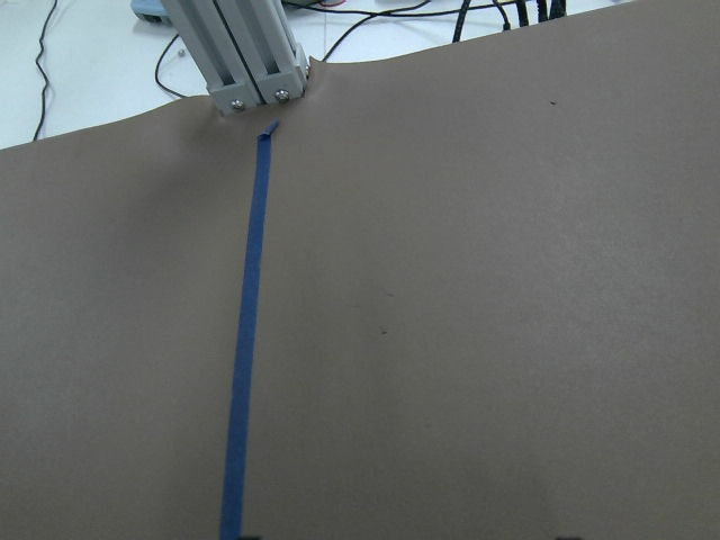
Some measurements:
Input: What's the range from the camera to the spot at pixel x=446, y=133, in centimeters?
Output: 32 cm
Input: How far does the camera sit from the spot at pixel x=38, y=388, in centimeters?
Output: 29 cm
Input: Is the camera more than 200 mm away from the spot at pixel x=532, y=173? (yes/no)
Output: Yes
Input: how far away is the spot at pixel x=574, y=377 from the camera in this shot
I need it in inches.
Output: 9 in
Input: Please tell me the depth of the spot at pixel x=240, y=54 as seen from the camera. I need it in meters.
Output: 0.34 m
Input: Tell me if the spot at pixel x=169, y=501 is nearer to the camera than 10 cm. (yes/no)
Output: No
